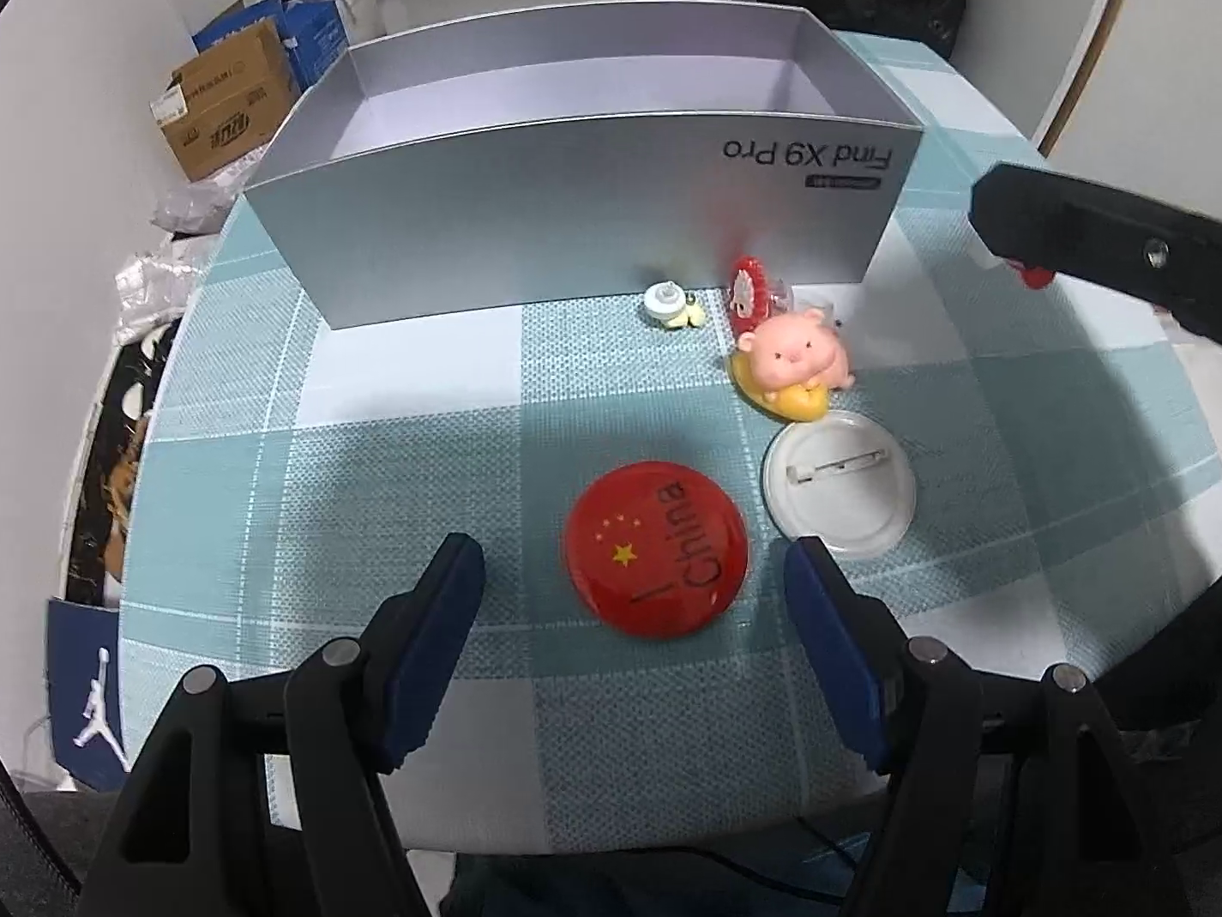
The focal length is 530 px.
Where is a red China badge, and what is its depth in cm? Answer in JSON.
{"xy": [656, 547], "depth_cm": 11.5}
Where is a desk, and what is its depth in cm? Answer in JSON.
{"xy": [393, 431], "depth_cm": 13.8}
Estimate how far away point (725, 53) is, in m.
0.170
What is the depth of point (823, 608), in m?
0.088
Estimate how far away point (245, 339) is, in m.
0.155
